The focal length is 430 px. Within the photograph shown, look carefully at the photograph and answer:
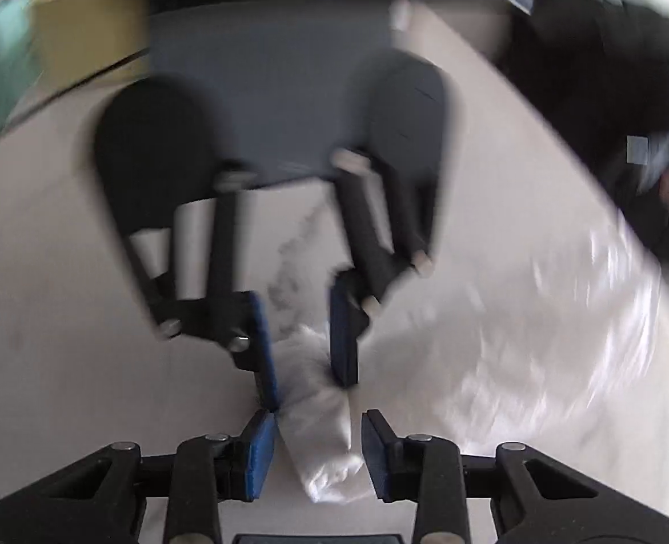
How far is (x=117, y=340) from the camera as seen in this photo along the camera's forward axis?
240mm

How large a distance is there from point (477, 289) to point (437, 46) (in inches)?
21.24

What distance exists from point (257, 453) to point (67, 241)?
27.1 cm

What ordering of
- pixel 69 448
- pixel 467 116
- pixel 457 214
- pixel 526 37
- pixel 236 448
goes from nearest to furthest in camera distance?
pixel 236 448 < pixel 69 448 < pixel 457 214 < pixel 467 116 < pixel 526 37

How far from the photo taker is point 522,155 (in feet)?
1.504

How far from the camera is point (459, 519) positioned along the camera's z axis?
0.194ft

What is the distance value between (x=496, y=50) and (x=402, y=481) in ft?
4.003

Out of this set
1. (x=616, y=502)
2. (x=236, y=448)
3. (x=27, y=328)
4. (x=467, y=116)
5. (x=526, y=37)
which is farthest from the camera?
(x=526, y=37)

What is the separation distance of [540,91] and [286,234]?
3.111ft

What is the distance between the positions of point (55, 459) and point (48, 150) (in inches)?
12.13

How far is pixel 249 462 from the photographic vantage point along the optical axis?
0.090m

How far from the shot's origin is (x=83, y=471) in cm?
6.9

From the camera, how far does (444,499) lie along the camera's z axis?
66 millimetres

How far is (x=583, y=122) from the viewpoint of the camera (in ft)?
2.818

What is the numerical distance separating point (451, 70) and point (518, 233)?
0.355m

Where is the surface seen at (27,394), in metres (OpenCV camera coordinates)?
(-0.189, 0.070, 0.204)

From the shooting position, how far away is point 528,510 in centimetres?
5.8

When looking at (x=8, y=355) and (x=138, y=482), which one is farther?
(x=8, y=355)

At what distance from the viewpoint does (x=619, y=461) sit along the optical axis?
0.235 m

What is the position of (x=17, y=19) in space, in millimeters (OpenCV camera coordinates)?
(-699, -606, 639)

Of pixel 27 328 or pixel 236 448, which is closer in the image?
pixel 236 448

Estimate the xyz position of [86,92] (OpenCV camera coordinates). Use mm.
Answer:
(-291, -225, 417)

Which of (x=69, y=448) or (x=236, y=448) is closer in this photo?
(x=236, y=448)
